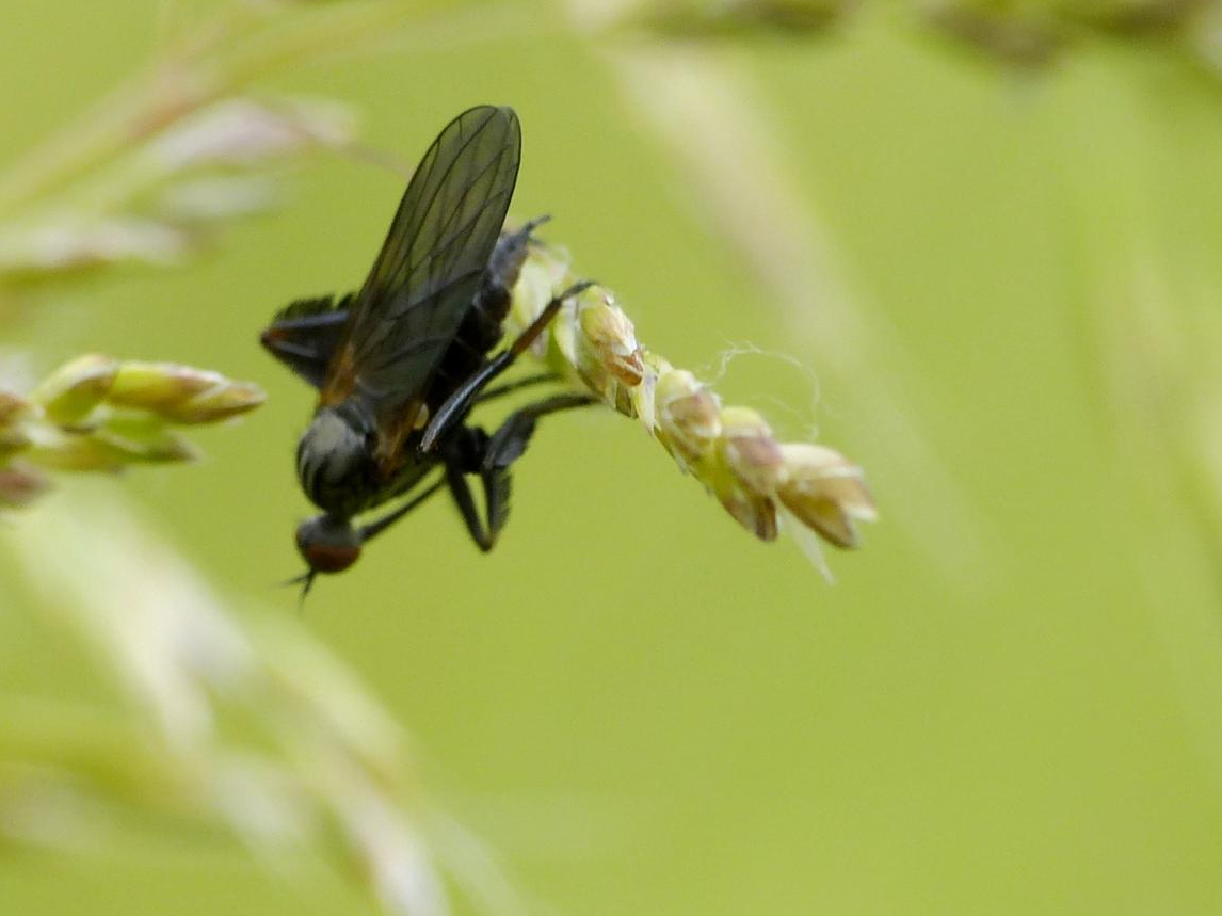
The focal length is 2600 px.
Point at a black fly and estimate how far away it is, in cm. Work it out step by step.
Position in the image: (419, 354)
Edge pixels: (305, 590), (498, 110)
Apparent size = sqrt((498 - 305)^2 + (590 - 110)^2) = 517 px
Physical size: about 1.1 cm
Distance from the camera = focal length * physical size / apparent size = 2600 * 1.1 / 517 = 5.5 cm
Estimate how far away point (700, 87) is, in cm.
6.7
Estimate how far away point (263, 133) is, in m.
0.052
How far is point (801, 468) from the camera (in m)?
0.038
